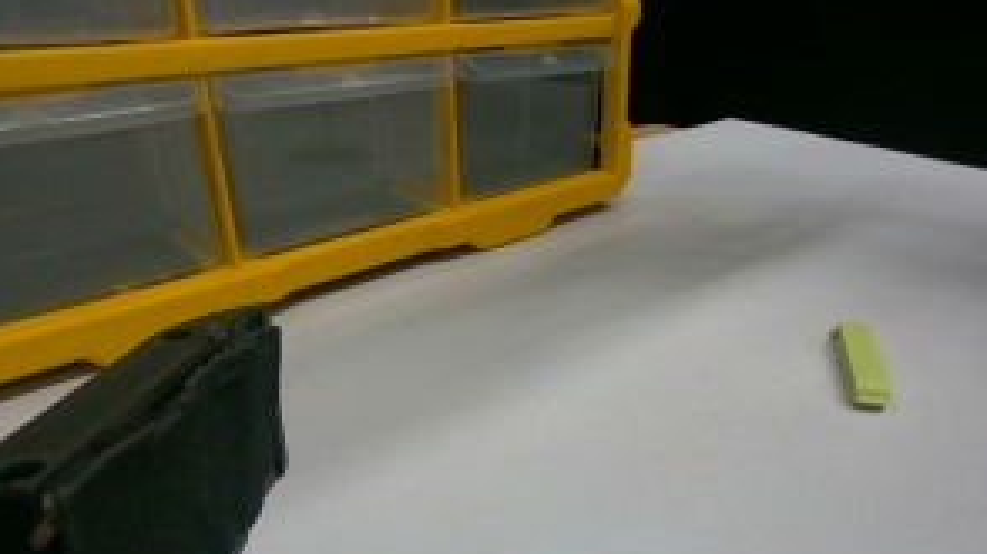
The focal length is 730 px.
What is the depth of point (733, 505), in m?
0.23
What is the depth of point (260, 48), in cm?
29.7
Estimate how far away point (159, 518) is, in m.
0.07
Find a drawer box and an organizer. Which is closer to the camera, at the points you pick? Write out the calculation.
Drawer box: at (35, 199), depth: about 26.4 cm
Organizer: at (213, 105), depth: about 29.1 cm
Depths: 26.4 < 29.1
Answer: drawer box
